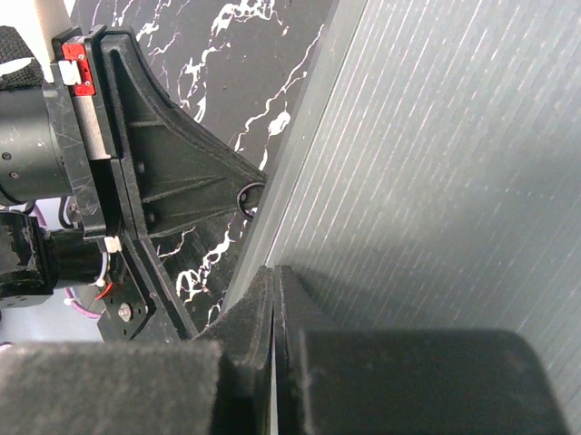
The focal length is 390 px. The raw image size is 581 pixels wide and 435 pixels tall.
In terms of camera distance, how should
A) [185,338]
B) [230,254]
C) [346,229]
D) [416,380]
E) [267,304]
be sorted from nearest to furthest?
[416,380] → [267,304] → [346,229] → [230,254] → [185,338]

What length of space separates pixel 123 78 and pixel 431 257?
146mm

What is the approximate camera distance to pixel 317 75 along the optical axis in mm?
140

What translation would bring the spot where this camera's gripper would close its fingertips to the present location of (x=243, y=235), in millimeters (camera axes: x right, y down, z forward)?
(-31, -7, 156)

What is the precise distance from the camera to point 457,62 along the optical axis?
0.11 meters

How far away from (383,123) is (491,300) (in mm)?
61

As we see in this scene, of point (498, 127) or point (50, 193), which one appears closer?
point (498, 127)

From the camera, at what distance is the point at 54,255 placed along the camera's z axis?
0.38 meters

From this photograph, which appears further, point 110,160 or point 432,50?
point 110,160

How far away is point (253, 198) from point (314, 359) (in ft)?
0.67

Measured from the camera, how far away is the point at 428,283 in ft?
0.39

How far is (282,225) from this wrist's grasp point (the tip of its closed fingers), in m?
0.02

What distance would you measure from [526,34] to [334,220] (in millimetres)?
75

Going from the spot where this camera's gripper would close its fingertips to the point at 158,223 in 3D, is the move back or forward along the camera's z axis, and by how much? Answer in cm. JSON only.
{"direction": "forward", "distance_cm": 6.3}

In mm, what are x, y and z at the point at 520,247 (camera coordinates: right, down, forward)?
(61, 8, 105)

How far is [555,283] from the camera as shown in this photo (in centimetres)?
10.1

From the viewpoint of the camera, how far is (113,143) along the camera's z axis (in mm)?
171

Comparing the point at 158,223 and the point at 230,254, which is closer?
the point at 158,223

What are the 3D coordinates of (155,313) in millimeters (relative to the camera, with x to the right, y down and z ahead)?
(-136, 96, 390)

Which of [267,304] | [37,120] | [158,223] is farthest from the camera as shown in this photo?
[158,223]

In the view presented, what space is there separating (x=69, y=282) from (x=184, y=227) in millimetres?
249

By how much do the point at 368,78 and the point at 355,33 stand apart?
16mm

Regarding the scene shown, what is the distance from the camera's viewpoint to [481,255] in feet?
0.36

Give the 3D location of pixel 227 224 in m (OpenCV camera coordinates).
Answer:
(-0.051, 0.005, 0.316)

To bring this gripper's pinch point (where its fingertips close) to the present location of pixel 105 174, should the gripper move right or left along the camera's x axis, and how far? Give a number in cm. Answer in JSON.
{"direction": "left", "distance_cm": 8.2}

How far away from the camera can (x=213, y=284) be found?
1.080 feet

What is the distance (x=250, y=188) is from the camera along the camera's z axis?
0.23m
